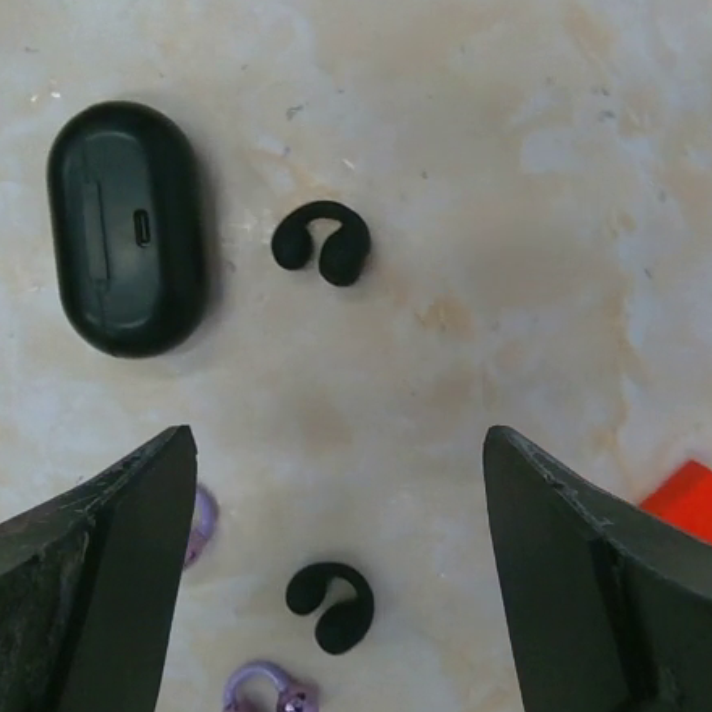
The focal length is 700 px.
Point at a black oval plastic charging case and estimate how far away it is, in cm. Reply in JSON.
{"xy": [122, 159], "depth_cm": 17.8}
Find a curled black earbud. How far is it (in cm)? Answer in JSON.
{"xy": [345, 623], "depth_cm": 20.4}
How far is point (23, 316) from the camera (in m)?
0.202
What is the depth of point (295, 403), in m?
0.206
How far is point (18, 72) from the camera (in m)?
0.194
